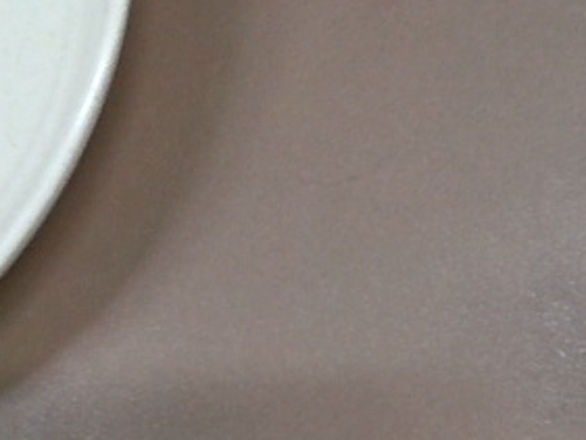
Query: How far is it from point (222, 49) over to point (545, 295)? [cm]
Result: About 8.4 cm.
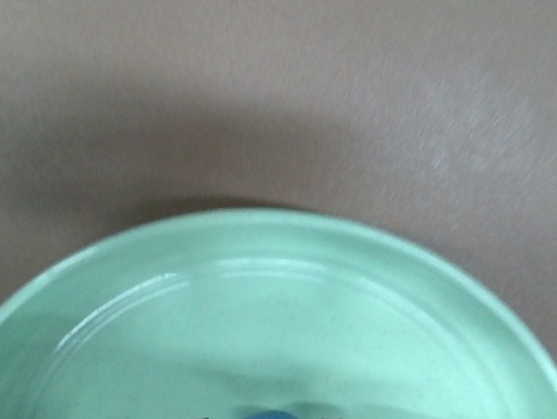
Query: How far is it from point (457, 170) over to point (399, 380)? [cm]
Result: About 6.6 cm.
